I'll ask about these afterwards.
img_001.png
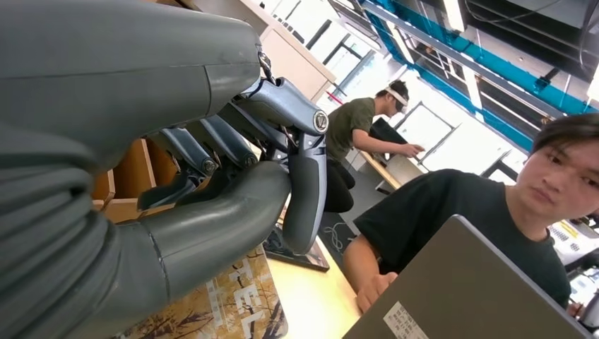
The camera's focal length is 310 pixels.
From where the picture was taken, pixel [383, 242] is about 27 inches away.
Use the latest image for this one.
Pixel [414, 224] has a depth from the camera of 26 inches.
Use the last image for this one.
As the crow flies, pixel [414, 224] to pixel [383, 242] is 3 inches.
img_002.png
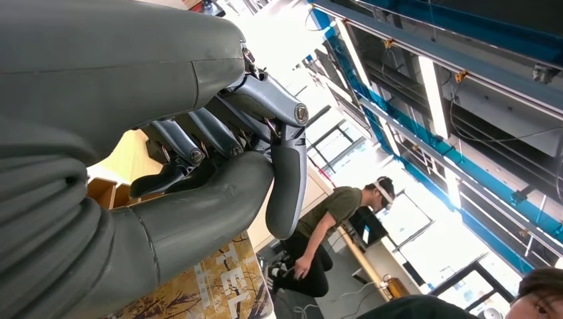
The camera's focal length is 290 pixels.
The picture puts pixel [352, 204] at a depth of 69 inches.
